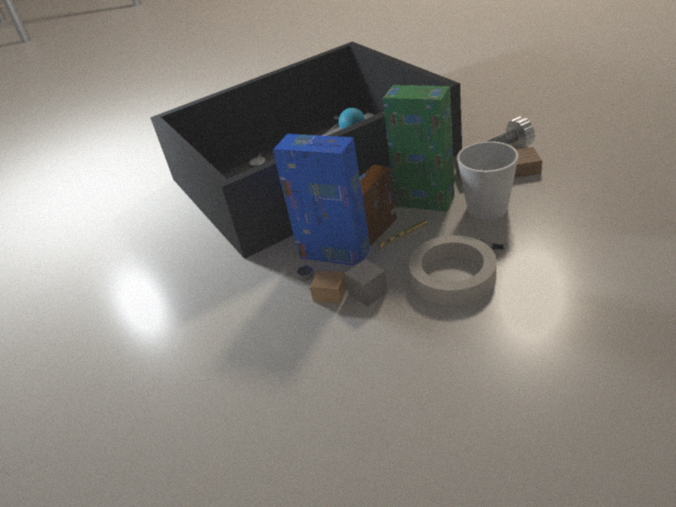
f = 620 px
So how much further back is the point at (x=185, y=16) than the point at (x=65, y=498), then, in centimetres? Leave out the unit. 128.9
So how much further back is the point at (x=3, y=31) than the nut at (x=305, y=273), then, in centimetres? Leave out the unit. 126.7
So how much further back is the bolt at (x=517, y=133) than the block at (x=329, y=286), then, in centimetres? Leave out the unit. 21.1
